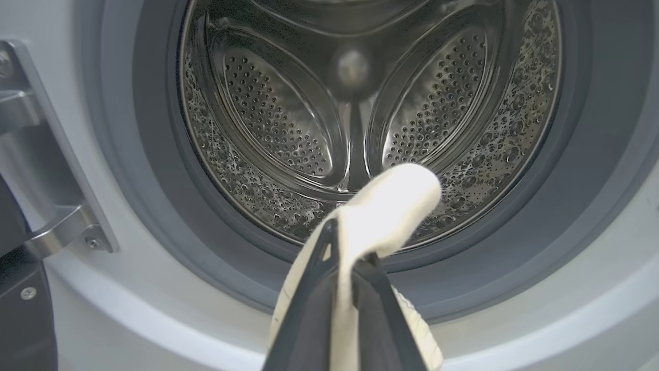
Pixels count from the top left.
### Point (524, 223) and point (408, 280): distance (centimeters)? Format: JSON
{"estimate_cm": 10}

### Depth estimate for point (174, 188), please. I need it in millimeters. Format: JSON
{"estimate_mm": 188}

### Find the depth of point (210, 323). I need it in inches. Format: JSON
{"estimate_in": 10}

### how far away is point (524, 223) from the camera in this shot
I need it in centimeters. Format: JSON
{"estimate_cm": 20}

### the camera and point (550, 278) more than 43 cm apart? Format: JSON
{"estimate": false}

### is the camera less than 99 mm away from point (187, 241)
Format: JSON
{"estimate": false}

